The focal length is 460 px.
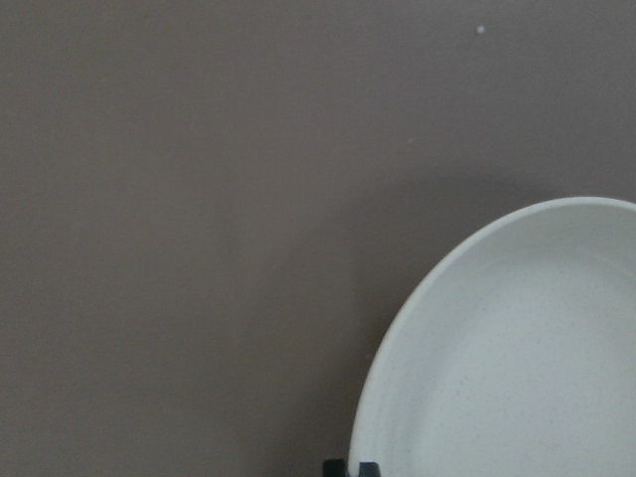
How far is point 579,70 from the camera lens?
0.248m

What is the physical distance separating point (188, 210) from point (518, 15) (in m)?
0.197

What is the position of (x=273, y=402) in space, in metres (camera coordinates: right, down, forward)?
(-0.020, 0.071, 0.202)

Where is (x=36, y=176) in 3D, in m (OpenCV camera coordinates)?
(-0.116, -0.027, 0.190)

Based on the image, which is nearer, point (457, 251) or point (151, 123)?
point (457, 251)

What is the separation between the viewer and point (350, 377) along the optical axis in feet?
0.690

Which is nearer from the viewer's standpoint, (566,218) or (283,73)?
(566,218)

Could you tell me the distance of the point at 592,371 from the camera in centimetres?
20.7

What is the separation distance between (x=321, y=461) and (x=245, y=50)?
0.188m

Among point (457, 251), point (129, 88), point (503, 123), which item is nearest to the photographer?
point (457, 251)

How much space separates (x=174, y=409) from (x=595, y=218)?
190 millimetres

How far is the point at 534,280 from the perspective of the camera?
0.199m

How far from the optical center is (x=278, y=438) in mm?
202

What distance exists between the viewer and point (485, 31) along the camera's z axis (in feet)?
0.779

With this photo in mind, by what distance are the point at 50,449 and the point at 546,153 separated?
266 millimetres

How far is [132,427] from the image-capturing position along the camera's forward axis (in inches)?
7.47

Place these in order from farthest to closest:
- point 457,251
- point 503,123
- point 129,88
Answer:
point 503,123 > point 129,88 > point 457,251

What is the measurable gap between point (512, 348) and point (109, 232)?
0.585ft

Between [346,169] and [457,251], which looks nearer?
[457,251]

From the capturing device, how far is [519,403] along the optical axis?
7.80 inches

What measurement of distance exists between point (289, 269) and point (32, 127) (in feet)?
0.402

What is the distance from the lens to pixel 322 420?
207 mm

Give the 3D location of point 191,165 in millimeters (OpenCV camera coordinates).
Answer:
(-56, -33, 203)
